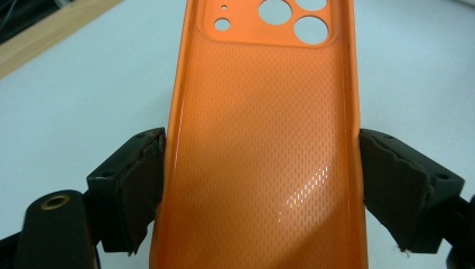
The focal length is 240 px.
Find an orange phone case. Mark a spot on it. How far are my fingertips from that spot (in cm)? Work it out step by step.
Where the fingertips would meet: at (258, 150), depth ≈ 11.4 cm
Orange phone case: at (263, 146), depth ≈ 9.4 cm
Forward = object depth − fingertip depth = 9.4 − 11.4 = -2.0 cm
Right of the fingertips ≈ 0.1 cm
Down from the fingertips ≈ -0.3 cm
Distance = √(forward² + right² + down²) = √((-2.0)² + 0.1² + (-0.3)²) = 2.0 cm
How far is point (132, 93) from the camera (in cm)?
22.5
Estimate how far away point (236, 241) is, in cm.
8.5
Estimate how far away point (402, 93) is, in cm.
19.3
